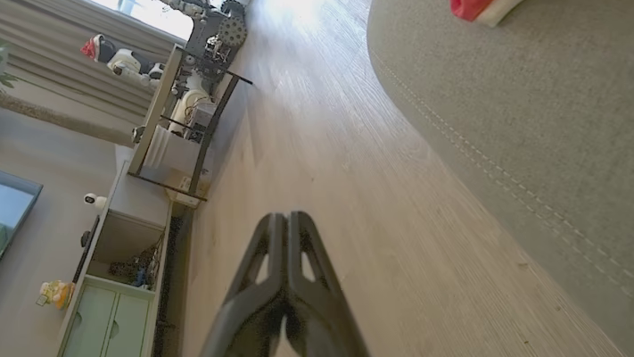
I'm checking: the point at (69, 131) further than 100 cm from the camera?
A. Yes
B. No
A. Yes
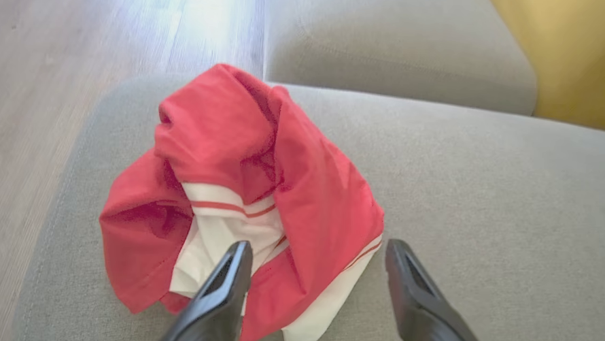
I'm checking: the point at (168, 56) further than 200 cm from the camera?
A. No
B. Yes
A. No
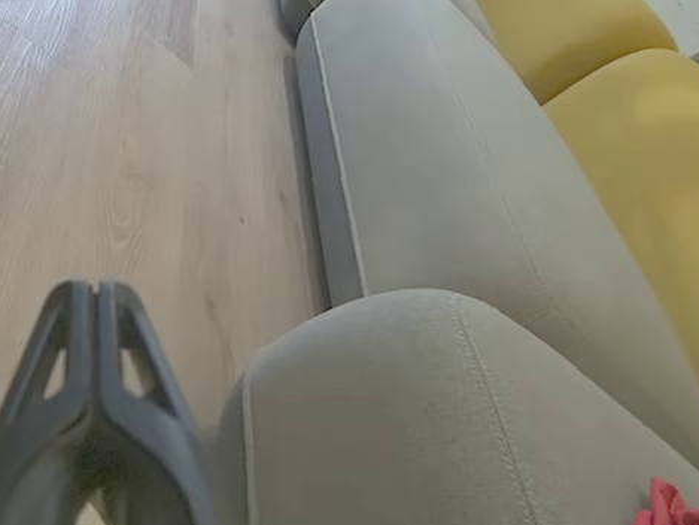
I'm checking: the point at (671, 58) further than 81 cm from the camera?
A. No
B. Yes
B. Yes
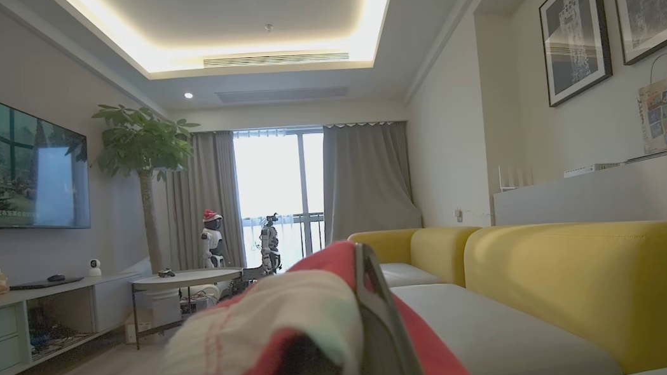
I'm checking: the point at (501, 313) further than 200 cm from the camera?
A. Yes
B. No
B. No
